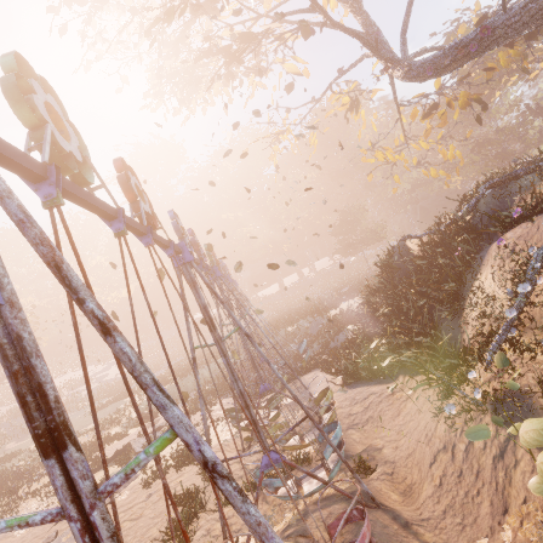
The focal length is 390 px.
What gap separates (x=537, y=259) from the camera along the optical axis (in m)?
9.00

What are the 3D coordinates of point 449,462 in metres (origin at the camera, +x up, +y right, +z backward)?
(-3.99, 3.74, -7.95)

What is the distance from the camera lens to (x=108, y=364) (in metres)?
66.5

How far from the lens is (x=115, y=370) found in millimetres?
60923

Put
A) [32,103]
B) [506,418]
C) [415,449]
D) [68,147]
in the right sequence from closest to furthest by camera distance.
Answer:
[32,103] → [68,147] → [506,418] → [415,449]

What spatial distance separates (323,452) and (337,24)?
52.5ft

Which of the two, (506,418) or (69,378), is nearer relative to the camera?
(506,418)

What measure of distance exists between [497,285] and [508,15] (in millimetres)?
10037

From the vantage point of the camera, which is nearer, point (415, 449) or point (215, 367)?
point (415, 449)

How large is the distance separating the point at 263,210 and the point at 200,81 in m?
50.9

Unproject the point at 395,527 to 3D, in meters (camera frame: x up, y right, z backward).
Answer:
(-4.76, 2.34, -7.18)

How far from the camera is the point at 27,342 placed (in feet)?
5.91

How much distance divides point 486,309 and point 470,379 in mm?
3186

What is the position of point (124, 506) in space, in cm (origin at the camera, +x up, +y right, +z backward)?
(-797, -494, -1382)

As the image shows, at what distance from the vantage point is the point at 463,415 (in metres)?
8.12

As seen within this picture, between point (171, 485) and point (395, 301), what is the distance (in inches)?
404

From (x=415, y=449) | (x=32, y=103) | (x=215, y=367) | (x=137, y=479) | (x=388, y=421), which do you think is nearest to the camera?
(x=32, y=103)

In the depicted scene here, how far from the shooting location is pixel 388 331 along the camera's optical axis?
14.1m

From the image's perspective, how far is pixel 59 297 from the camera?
69675 millimetres

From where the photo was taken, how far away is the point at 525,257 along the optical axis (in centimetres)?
957

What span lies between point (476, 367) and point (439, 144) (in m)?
21.9

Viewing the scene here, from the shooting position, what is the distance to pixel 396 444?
10.0 m

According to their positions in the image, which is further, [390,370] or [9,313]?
[390,370]
